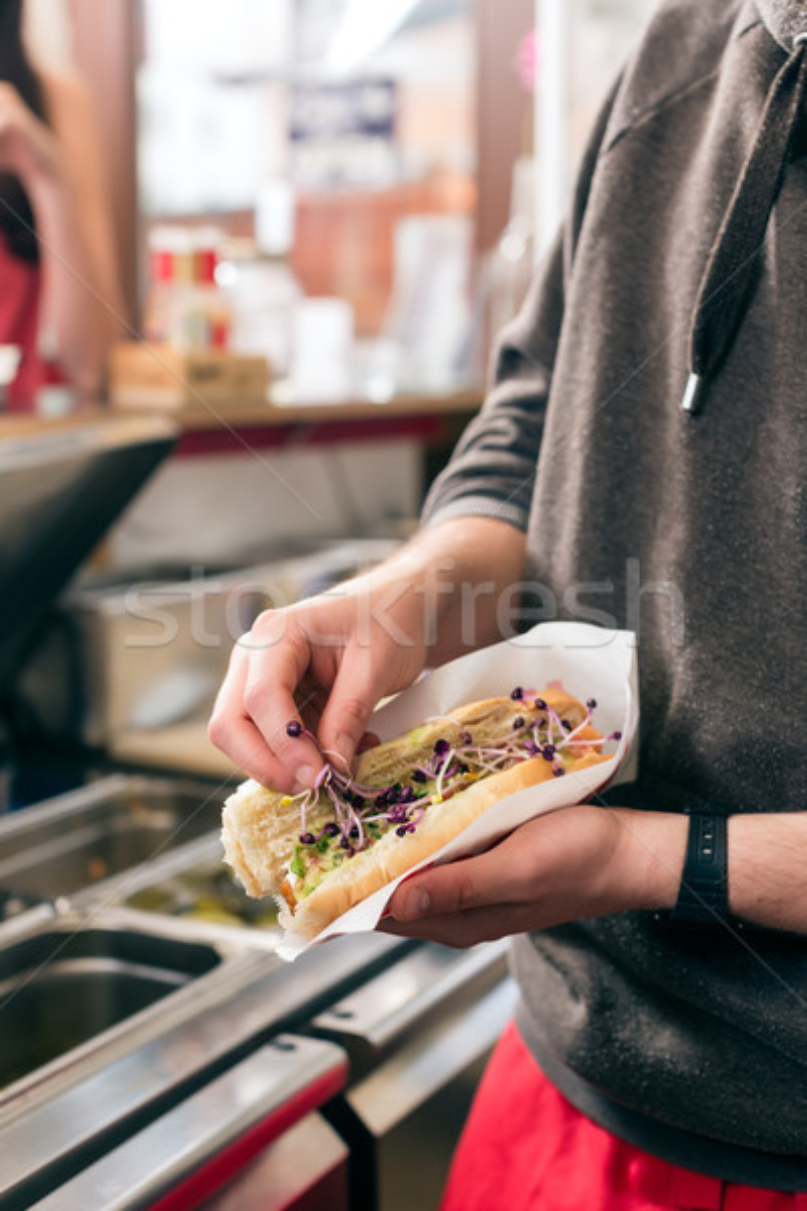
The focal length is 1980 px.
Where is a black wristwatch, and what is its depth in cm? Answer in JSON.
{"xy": [705, 868], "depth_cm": 114.1}
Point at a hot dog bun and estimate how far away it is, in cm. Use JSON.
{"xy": [392, 850], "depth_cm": 118.2}
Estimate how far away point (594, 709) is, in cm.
128.1
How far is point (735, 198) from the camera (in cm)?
119.6
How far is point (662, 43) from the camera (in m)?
1.28
